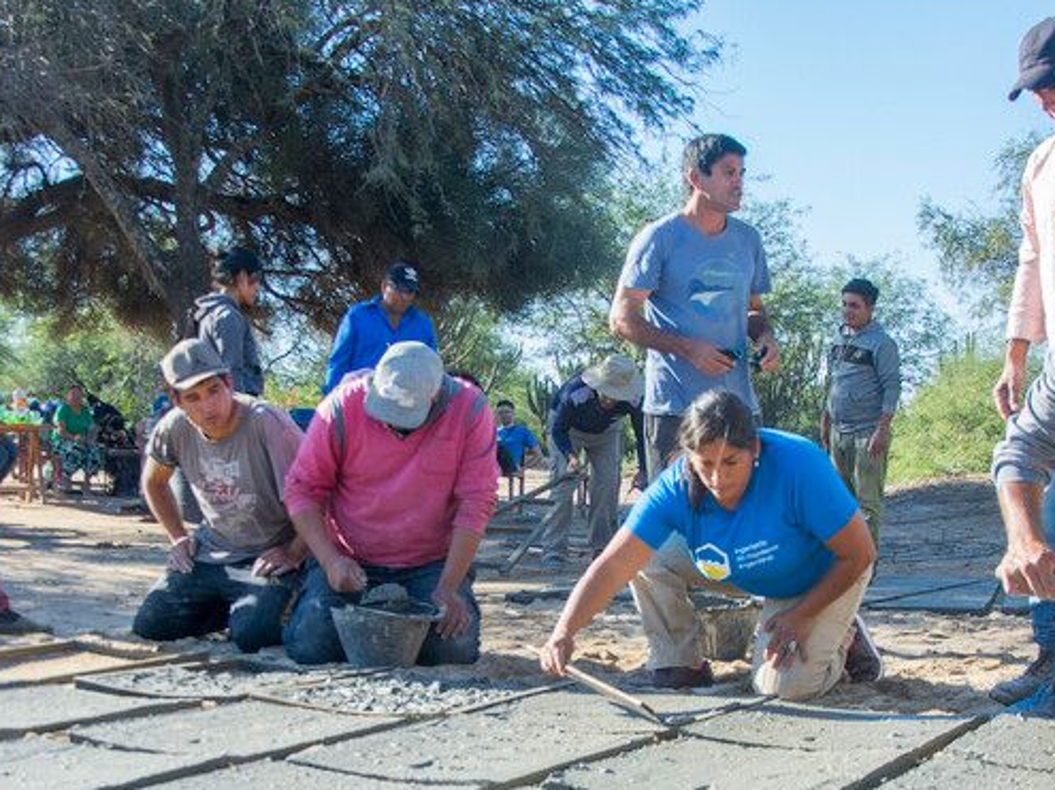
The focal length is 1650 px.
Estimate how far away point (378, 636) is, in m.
4.996
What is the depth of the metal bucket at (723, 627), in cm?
513.7
